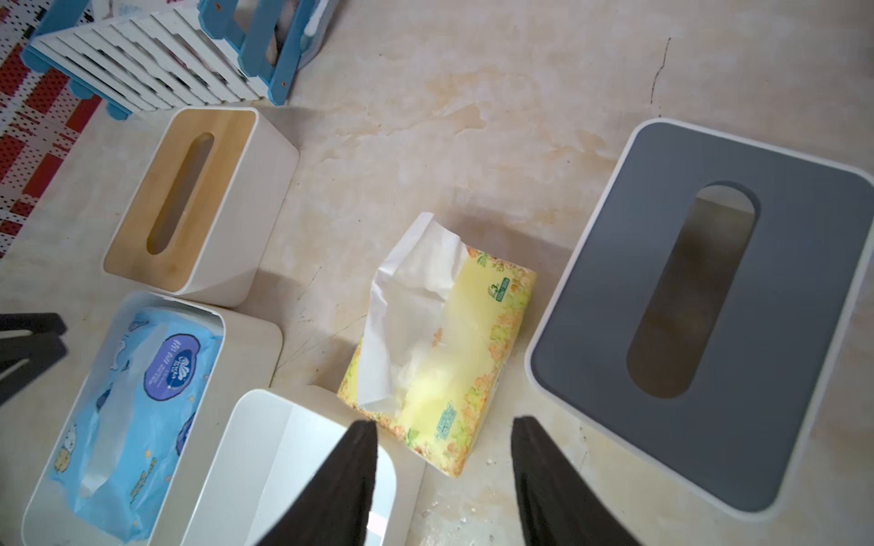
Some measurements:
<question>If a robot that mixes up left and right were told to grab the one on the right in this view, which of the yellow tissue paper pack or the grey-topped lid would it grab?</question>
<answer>The yellow tissue paper pack</answer>
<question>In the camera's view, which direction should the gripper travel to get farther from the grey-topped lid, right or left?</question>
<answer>Left</answer>
